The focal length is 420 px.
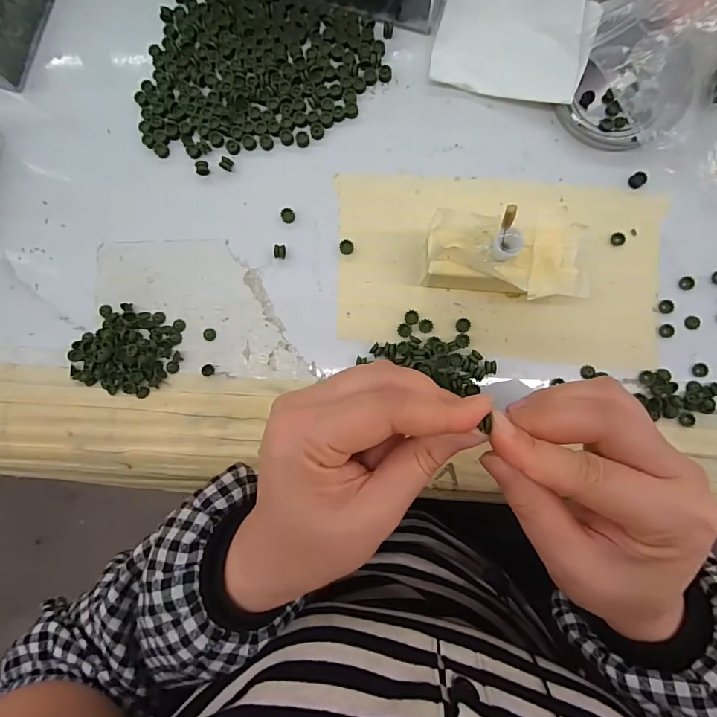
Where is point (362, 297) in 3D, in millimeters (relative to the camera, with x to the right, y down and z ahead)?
(3, -39, 270)

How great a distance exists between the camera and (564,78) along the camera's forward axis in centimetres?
25.3

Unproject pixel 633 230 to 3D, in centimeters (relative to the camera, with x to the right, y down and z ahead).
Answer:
(16.8, -7.8, 25.8)

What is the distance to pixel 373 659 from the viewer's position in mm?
198

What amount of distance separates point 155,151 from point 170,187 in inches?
1.02

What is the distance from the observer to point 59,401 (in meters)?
0.273

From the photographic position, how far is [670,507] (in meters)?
0.157

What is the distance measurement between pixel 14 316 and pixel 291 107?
231 mm

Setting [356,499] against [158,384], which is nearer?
[356,499]

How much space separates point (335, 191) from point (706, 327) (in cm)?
24.1

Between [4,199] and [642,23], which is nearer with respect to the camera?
[642,23]

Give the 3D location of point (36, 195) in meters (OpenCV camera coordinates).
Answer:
(-0.220, -0.111, 0.289)

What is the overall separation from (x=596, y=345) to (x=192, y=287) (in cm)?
25.7

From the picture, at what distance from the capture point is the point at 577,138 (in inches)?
10.38

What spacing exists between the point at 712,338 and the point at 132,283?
36.3cm

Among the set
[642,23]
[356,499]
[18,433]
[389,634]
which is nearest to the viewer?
[356,499]

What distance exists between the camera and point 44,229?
0.286 m

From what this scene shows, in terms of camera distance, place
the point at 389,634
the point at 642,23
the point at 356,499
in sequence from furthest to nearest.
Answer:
the point at 642,23 > the point at 389,634 > the point at 356,499

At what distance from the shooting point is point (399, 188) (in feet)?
0.894

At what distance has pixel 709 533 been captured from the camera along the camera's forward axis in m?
0.155

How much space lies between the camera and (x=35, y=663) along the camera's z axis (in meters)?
0.241

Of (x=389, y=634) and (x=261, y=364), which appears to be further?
(x=261, y=364)

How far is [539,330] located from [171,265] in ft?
0.791
